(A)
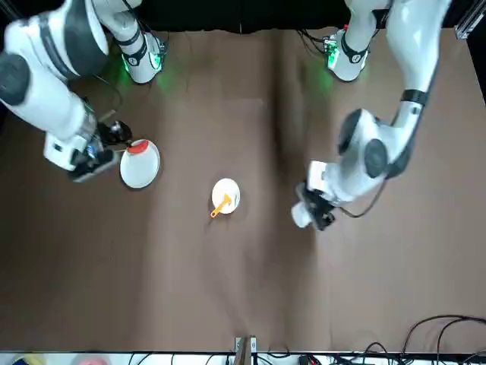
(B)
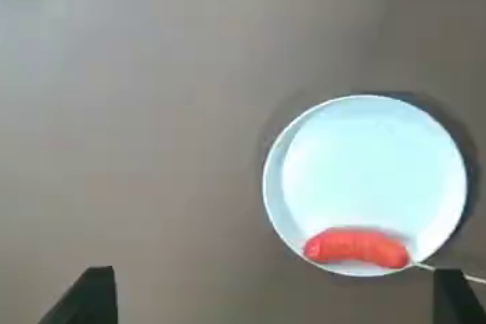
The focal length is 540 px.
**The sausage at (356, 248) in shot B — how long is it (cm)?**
9.4 centimetres

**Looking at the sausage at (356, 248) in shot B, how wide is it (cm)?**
3.0 centimetres

